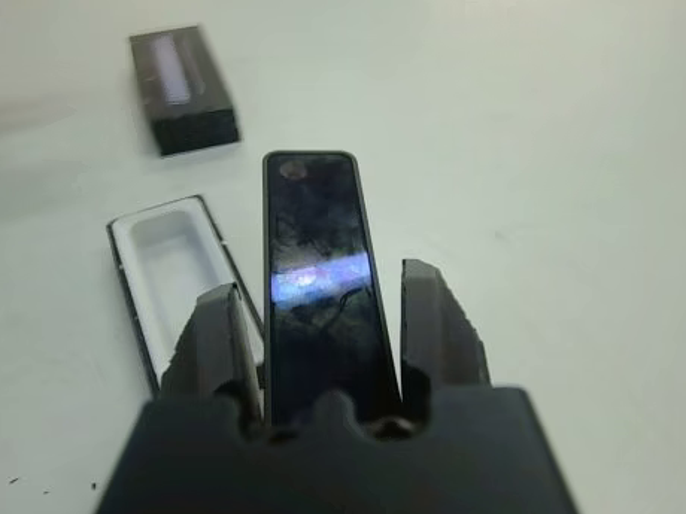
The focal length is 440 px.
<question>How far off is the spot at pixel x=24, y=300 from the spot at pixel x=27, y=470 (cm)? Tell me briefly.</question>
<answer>About 8.7 cm, straight-line.</answer>
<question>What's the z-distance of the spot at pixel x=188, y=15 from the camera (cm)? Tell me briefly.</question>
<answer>The depth is 41.8 cm.</answer>
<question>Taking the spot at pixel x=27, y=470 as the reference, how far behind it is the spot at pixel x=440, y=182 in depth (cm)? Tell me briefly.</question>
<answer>The spot at pixel x=440, y=182 is farther by 11.0 cm.</answer>
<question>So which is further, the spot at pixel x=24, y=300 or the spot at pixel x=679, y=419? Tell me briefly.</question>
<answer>The spot at pixel x=24, y=300 is further.</answer>
